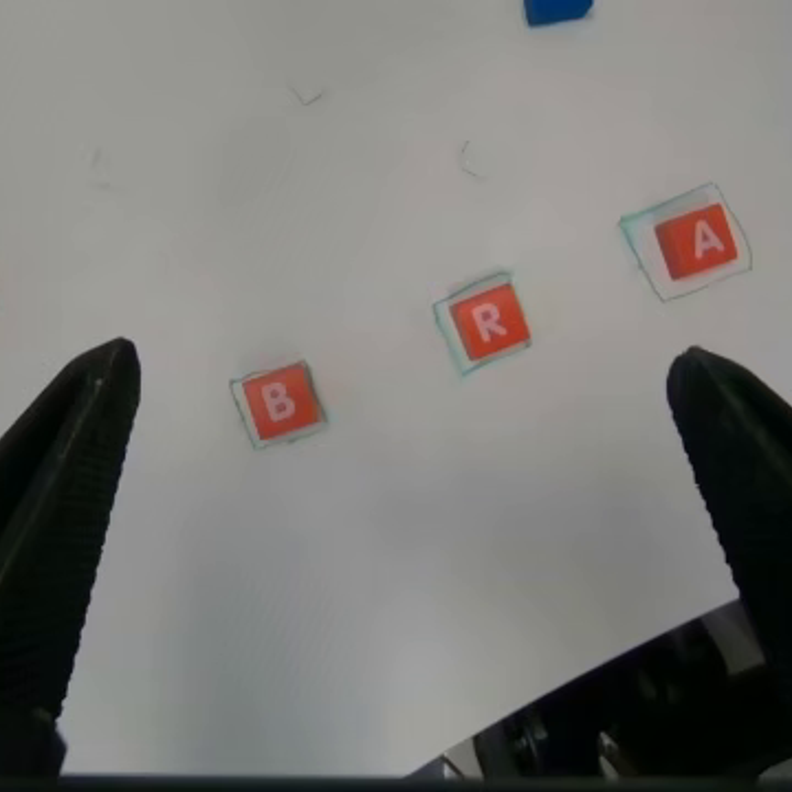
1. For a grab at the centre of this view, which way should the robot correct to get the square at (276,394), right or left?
left
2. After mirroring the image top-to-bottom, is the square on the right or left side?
left
